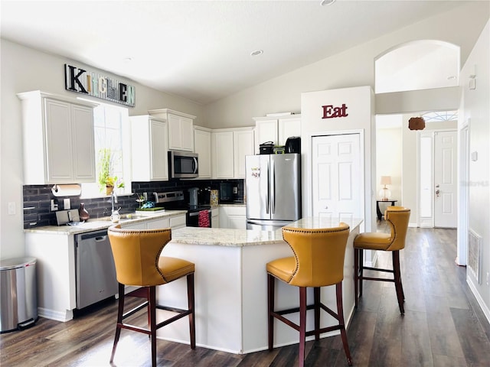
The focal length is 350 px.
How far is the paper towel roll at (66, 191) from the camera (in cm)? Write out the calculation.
Endpoints: (51, 190), (81, 189)
Physical span ≈ 33.5 cm
Span in pixels = √((81 - 51)² + (190 - 189)²) = 30 px
Distance from the camera = focal length × physical span / span in pixels = 350 × 33.5 / 30 = 390.8 cm
